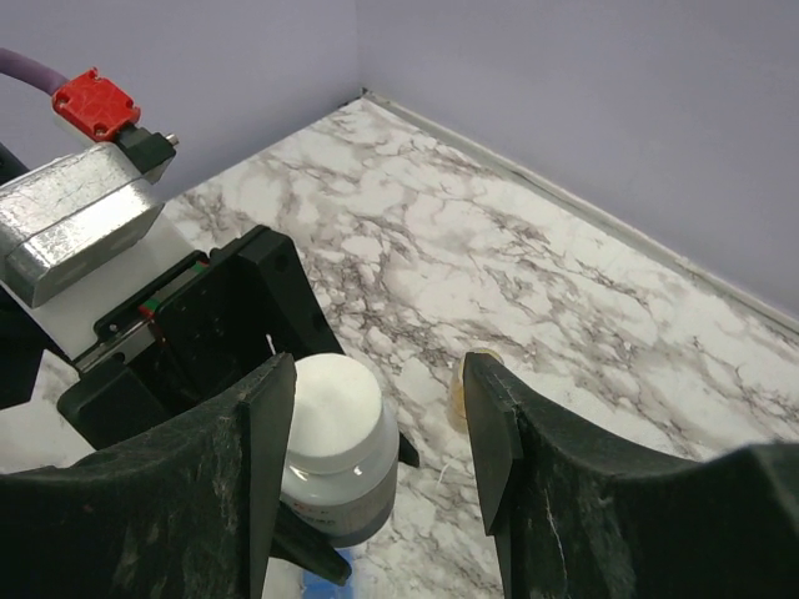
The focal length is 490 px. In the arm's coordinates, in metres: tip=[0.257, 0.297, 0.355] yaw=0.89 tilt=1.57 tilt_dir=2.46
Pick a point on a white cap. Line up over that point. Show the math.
White cap: pixel (337, 398)
Going straight down, the gripper lands at: (380, 395)
Offset right in the picture ≈ -0.014 m
Offset up in the picture ≈ -0.001 m
Picture right, in the arm's axes = (cos(yaw), sin(yaw)) = (cos(0.89), sin(0.89)) = (0.629, 0.777)
Picture up, in the arm's axes = (-sin(yaw), cos(yaw)) = (-0.777, 0.629)
Move = offset right × picture right + offset up × picture up = -0.014 × (0.629, 0.777) + (-0.001) × (-0.777, 0.629) = (-0.008, -0.012) m
Target = tip + move = (0.257, 0.297) + (-0.008, -0.012) = (0.249, 0.285) m
Length of the move = √((-0.008)² + (-0.012)²) = 0.014 m
Lined up to begin with (within 0.02 m)? 0.014 < 0.02, so yes
